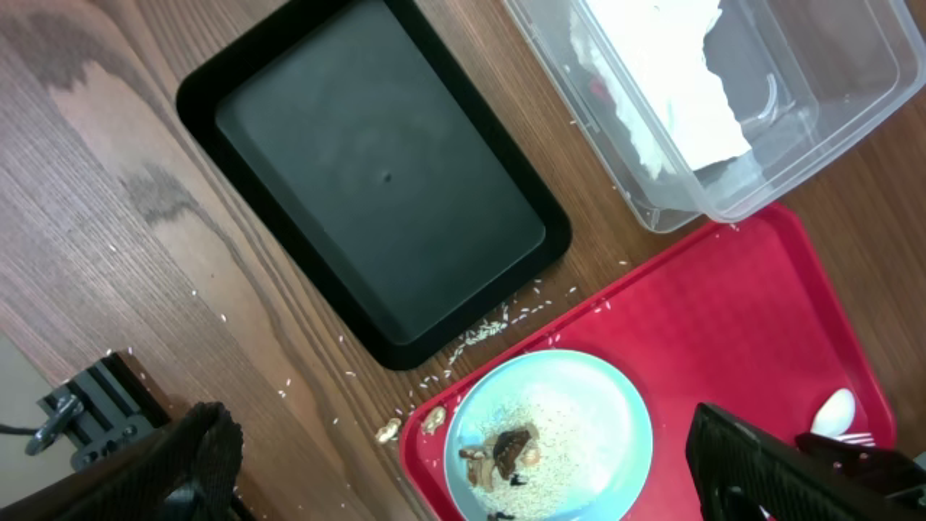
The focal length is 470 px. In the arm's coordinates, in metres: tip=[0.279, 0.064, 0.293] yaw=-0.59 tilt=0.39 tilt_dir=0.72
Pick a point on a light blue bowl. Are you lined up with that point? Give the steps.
Light blue bowl: at (576, 375)
Spot straight below the gripper: (423, 272)
Error right in the picture ≈ 0.137 m
Error up in the picture ≈ -0.093 m
Picture right, in the arm's axes = (cos(yaw), sin(yaw)) = (cos(-0.59), sin(-0.59)) = (0.831, -0.556)
Picture up, in the arm's axes = (-sin(yaw), cos(yaw)) = (0.556, 0.831)
Move = error right · picture right + error up · picture up = 0.137 · (0.831, -0.556) + (-0.093) · (0.556, 0.831) = (0.062, -0.153) m
Goal = tip + move = (0.279, 0.064) + (0.062, -0.153) = (0.341, -0.089) m
Length of the move = √(0.062² + (-0.153)²) = 0.165 m
Lined up (within 0.02 m)? 0.165 ≥ 0.02, so no
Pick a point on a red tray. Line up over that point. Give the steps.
Red tray: at (721, 327)
Spot straight below the gripper: (423, 272)
Error right in the picture ≈ 0.275 m
Error up in the picture ≈ -0.051 m
Picture right, in the arm's axes = (cos(yaw), sin(yaw)) = (cos(-0.59), sin(-0.59)) = (0.831, -0.556)
Picture up, in the arm's axes = (-sin(yaw), cos(yaw)) = (0.556, 0.831)
Move = error right · picture right + error up · picture up = 0.275 · (0.831, -0.556) + (-0.051) · (0.556, 0.831) = (0.200, -0.195) m
Goal = tip + move = (0.279, 0.064) + (0.200, -0.195) = (0.479, -0.131) m
Length of the move = √(0.200² + (-0.195)²) = 0.279 m
Lined up already (within 0.02 m)? 0.279 ≥ 0.02, so no
